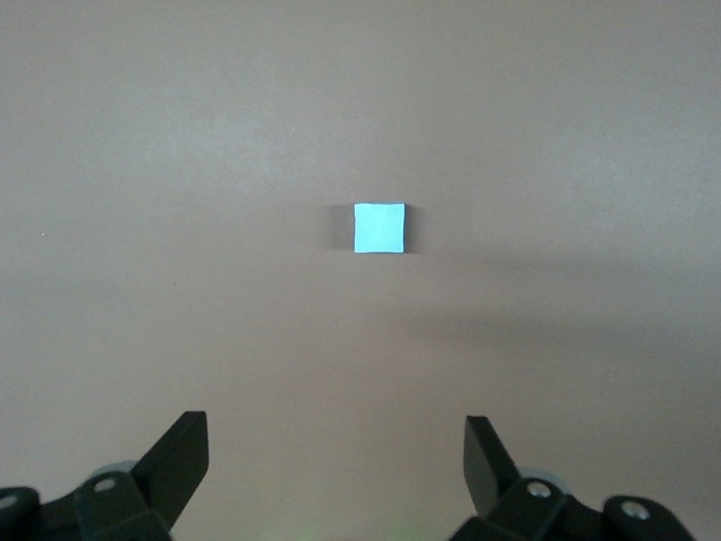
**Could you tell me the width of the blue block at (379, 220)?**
Width-wise, the blue block at (379, 220) comes in at 5.9 cm.

